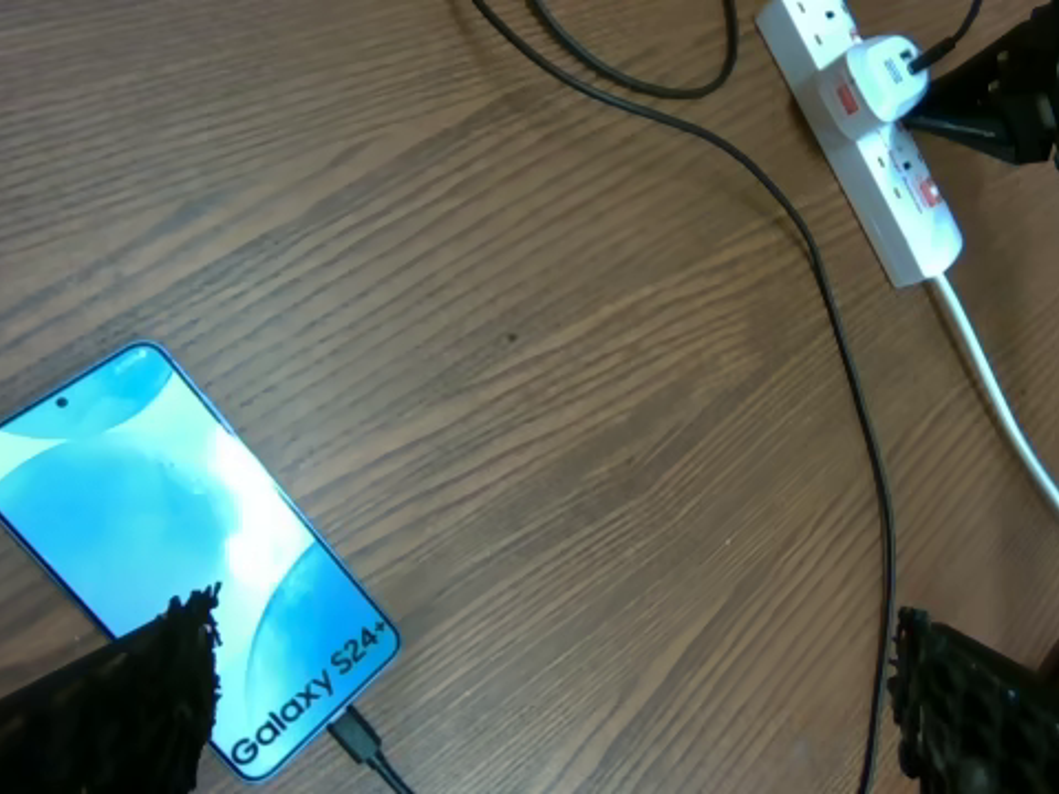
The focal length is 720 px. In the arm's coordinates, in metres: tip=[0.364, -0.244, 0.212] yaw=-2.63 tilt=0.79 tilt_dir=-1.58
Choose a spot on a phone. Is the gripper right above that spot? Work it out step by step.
Phone: at (122, 481)
Where the gripper would land: (316, 580)
Offset right in the image ≈ -0.069 m
Offset up in the image ≈ 0.034 m
Image right, in the arm's axes = (cos(yaw), sin(yaw)) = (cos(-2.63), sin(-2.63)) = (-0.872, -0.490)
Image up, in the arm's axes = (-sin(yaw), cos(yaw)) = (0.490, -0.872)
Move = offset right × image right + offset up × image up = -0.069 × (-0.872, -0.490) + 0.034 × (0.490, -0.872) = (0.077, 0.004) m
New position = tip + move = (0.364, -0.244) + (0.077, 0.004) = (0.441, -0.240) m
Distance to move = √(0.077² + 0.004²) = 0.077 m
Lined up (within 0.02 m)? 0.077 ≥ 0.02, so no
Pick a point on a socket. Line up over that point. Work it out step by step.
Socket: at (921, 254)
Where the gripper would land: (316, 580)
Offset right in the image ≈ 0.354 m
Offset up in the image ≈ 0.198 m
Image right, in the arm's axes = (cos(yaw), sin(yaw)) = (cos(-2.63), sin(-2.63)) = (-0.872, -0.490)
Image up, in the arm's axes = (-sin(yaw), cos(yaw)) = (0.490, -0.872)
Move = offset right × image right + offset up × image up = 0.354 × (-0.872, -0.490) + 0.198 × (0.490, -0.872) = (-0.212, -0.346) m
New position = tip + move = (0.364, -0.244) + (-0.212, -0.346) = (0.152, -0.590) m
Distance to move = √((-0.212)² + (-0.346)²) = 0.406 m
Already lined up (within 0.02 m)? 0.406 ≥ 0.02, so no
